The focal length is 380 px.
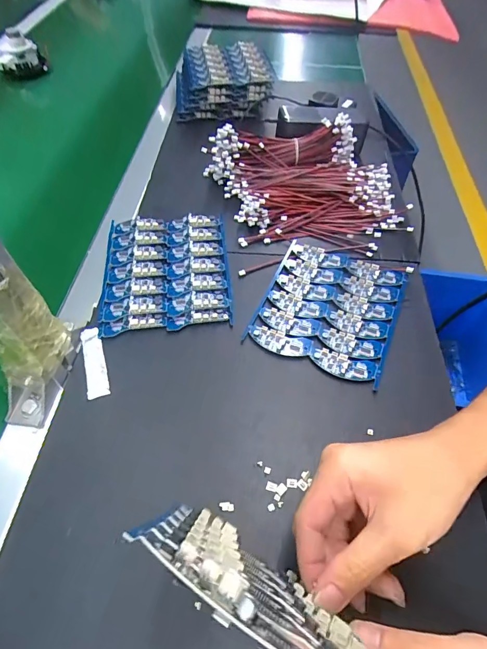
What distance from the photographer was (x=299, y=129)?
54.0 cm

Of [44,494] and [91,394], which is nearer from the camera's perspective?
[44,494]

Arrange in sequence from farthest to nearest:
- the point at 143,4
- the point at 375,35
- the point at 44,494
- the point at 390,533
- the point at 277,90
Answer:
the point at 143,4, the point at 375,35, the point at 277,90, the point at 44,494, the point at 390,533

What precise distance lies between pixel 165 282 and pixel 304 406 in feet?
0.65

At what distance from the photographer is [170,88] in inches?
28.62

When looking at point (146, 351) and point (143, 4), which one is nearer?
point (146, 351)

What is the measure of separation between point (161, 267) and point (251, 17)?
2.577 ft

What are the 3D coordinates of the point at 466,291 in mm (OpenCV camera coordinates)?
(623, -92, 1064)

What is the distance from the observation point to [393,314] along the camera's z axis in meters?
0.41

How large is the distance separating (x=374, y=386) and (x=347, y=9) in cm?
100.1

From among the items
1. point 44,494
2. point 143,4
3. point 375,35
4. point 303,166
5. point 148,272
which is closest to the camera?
point 44,494

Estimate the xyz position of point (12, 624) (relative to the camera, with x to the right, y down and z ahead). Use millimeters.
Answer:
(-159, 206, 262)

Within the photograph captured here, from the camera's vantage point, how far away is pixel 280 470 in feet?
1.04

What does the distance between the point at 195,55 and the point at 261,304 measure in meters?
0.48

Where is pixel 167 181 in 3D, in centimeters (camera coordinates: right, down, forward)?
(-11.1, -20.9, 55.8)

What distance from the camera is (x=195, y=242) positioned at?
0.45m

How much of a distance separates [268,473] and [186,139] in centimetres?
52.4

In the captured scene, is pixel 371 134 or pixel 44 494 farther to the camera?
pixel 371 134

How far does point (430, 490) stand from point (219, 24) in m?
1.11

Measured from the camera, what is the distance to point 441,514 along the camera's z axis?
21.1cm

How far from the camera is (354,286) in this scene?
42.6 centimetres

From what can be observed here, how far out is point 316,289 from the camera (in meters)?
0.42

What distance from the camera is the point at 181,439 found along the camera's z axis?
334 mm
